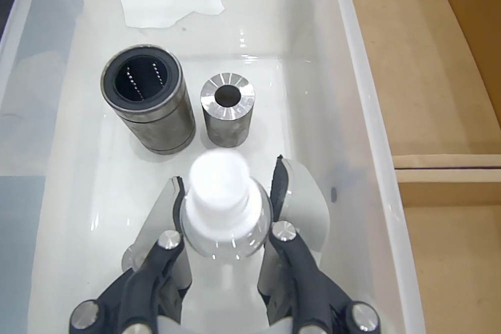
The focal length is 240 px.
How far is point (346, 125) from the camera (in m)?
0.131
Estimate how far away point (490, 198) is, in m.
0.175
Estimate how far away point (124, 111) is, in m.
0.143
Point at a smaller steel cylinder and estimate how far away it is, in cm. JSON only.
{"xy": [227, 95], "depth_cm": 17.4}
